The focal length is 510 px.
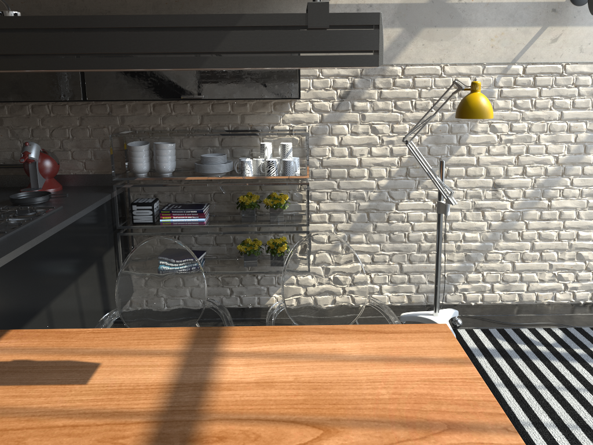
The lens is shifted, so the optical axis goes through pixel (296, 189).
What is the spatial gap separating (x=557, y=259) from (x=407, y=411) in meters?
2.85

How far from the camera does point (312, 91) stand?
11.3ft

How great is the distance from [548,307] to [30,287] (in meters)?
3.36

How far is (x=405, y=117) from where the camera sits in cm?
350

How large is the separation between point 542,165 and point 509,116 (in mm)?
424

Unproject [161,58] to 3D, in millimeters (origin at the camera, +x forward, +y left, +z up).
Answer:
(1158, 306, 296)

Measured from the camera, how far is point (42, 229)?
8.08ft

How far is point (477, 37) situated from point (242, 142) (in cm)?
171

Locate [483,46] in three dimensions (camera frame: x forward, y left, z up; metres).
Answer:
(3.41, -1.25, 0.95)

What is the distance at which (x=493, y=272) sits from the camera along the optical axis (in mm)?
3725

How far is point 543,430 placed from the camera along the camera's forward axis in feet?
7.79

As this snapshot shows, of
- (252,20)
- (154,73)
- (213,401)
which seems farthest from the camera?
(154,73)

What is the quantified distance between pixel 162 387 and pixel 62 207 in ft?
5.80

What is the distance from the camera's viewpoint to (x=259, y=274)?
12.2 feet

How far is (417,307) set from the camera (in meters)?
3.72

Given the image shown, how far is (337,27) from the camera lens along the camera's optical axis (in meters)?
1.15

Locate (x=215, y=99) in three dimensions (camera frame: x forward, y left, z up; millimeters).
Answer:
(3093, 491, 542)

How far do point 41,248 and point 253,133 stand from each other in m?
1.38

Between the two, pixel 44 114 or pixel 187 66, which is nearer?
pixel 187 66

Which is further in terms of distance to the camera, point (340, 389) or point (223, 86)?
point (223, 86)

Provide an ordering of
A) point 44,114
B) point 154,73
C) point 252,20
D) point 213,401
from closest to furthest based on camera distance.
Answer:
point 252,20 → point 213,401 → point 154,73 → point 44,114

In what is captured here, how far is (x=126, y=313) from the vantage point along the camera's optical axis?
213 centimetres

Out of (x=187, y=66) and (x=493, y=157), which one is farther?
(x=493, y=157)
